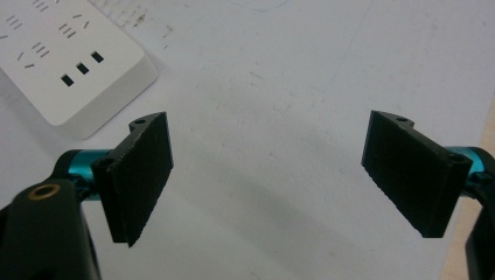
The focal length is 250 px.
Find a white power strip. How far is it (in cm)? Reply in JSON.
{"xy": [71, 64], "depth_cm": 19.0}
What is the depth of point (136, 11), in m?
0.246
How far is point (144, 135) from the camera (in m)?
0.087
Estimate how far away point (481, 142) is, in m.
0.179
